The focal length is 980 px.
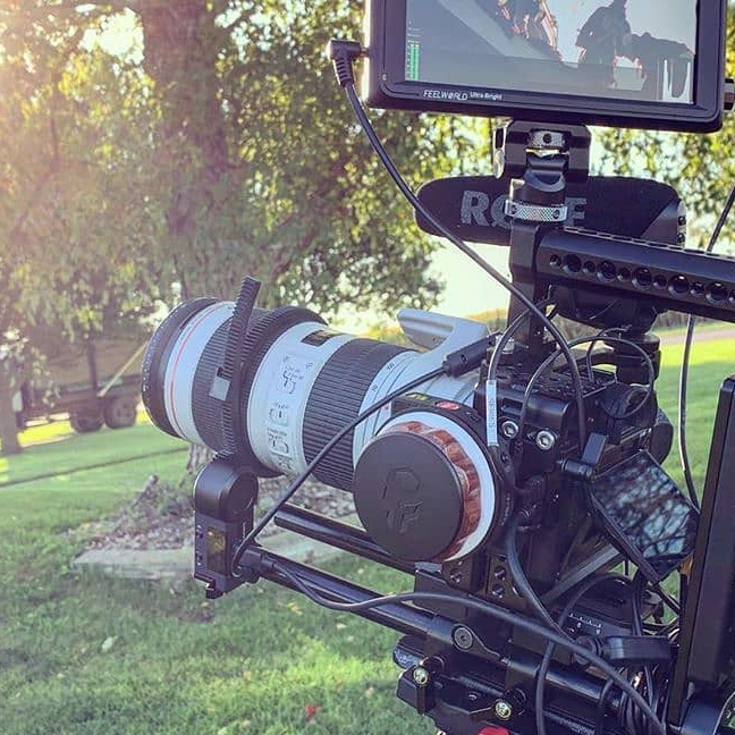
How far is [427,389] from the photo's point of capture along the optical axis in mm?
1619

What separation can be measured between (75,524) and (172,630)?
2681 millimetres

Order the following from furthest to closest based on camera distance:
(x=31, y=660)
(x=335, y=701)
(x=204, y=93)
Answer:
(x=204, y=93)
(x=31, y=660)
(x=335, y=701)

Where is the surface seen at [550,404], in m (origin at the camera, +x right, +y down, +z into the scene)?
(0.27, 0.06, 1.46)

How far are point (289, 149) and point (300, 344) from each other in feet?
14.9

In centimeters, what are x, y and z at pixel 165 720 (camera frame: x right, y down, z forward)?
(-78, 136, 391)

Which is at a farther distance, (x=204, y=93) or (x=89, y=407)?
(x=89, y=407)

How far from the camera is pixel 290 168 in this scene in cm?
621

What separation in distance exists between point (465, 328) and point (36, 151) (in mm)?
5085

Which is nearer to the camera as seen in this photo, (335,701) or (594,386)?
(594,386)

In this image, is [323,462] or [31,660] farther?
[31,660]

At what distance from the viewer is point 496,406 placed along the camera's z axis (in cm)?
146

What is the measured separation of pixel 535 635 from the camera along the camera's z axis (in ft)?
5.21

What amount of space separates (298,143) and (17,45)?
170 cm

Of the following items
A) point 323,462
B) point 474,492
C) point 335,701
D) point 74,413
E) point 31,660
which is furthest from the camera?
point 74,413

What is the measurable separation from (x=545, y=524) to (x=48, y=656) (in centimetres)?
384

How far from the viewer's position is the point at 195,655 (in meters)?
4.56

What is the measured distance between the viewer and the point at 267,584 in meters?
5.52

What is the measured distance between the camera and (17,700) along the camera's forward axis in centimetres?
427

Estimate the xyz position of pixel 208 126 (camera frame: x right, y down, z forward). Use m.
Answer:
(-0.96, -1.47, 6.03)

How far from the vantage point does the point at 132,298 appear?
34.6 feet

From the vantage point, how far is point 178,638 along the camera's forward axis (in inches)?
188

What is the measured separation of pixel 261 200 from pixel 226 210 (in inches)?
12.7
